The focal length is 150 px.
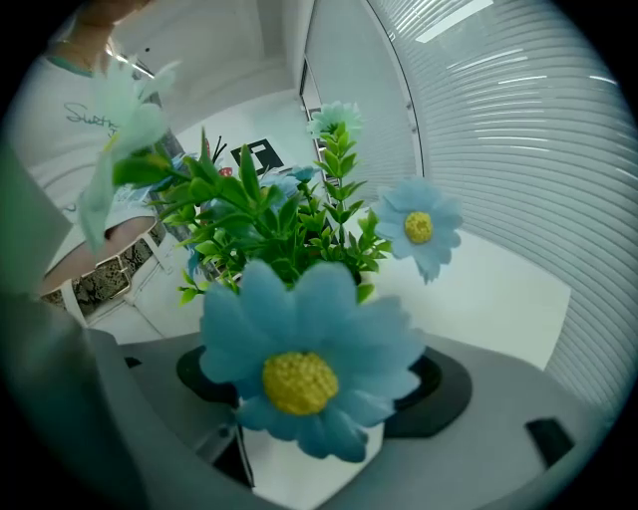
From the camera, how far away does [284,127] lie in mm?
1906

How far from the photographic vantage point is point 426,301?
20.3cm

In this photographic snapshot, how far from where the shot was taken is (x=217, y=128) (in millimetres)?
1741

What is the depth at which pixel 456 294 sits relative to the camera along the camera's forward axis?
191mm

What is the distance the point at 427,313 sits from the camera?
18.5 centimetres

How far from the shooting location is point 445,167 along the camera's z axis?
0.40m

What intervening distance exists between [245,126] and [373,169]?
2303 millimetres

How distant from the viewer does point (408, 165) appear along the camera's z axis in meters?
0.56

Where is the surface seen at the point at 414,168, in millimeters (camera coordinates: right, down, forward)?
(404, -360, 535)

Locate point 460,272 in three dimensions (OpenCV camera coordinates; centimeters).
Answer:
(26.6, 3.7, 22.4)

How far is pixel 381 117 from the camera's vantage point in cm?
56.7

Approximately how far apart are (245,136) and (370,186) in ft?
7.33

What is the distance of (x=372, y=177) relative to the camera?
2.937 ft

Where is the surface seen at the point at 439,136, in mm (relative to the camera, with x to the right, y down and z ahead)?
(414, -403, 363)
